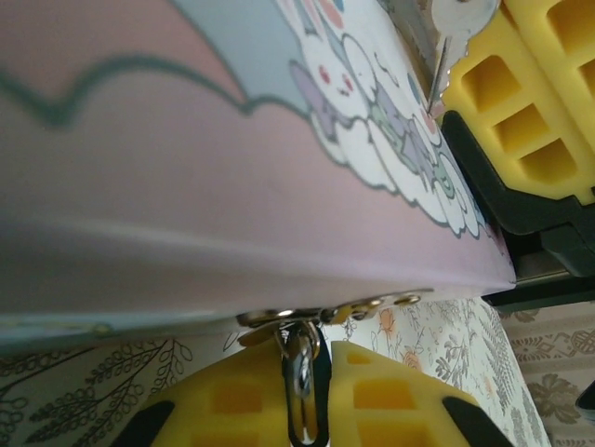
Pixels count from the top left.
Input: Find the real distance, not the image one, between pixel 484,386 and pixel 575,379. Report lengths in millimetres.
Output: 255 millimetres
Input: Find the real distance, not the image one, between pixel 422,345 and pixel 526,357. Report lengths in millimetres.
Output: 360 millimetres
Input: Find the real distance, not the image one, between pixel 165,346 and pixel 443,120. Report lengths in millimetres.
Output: 93 millimetres
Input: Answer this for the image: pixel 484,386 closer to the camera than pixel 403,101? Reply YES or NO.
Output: NO
